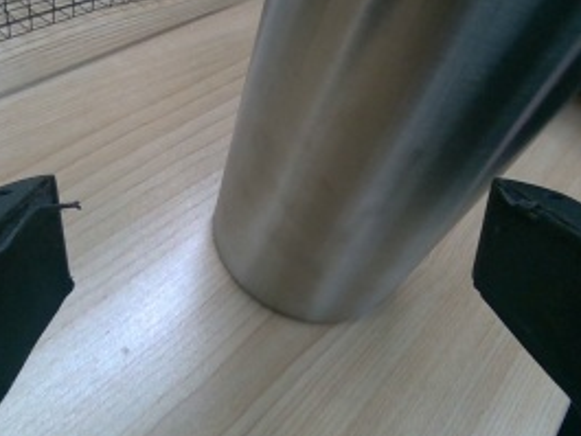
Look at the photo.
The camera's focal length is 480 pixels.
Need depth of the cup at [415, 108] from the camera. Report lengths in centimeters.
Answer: Measured from the camera, the cup at [415, 108] is 11.2 centimeters away.
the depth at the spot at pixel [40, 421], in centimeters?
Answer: Looking through the camera, the spot at pixel [40, 421] is about 14.5 centimeters away.
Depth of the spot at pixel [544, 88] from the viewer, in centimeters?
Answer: The depth of the spot at pixel [544, 88] is 10.9 centimeters.
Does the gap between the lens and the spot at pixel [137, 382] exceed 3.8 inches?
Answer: yep
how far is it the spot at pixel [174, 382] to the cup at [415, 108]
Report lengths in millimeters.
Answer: In the real scene, the spot at pixel [174, 382] and the cup at [415, 108] are separated by 120 millimeters, point to point.
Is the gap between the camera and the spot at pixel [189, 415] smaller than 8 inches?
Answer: yep
